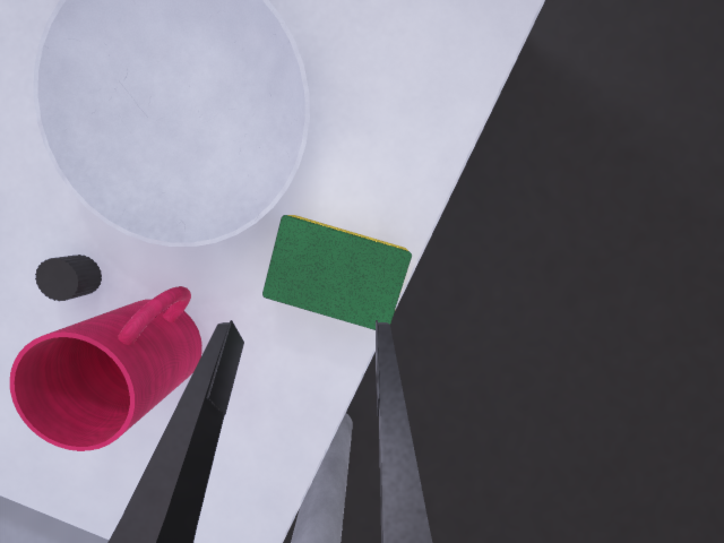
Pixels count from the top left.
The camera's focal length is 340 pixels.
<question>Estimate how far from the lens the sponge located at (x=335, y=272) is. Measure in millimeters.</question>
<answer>237 millimeters</answer>
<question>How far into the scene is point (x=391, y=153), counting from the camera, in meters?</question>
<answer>0.256 meters</answer>
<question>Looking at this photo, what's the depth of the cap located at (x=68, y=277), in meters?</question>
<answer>0.256 meters</answer>
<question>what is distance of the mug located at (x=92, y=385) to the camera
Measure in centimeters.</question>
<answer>25.6 centimeters</answer>
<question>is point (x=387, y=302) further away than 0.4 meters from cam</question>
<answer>no</answer>
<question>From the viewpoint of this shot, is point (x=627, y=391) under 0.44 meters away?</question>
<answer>no</answer>
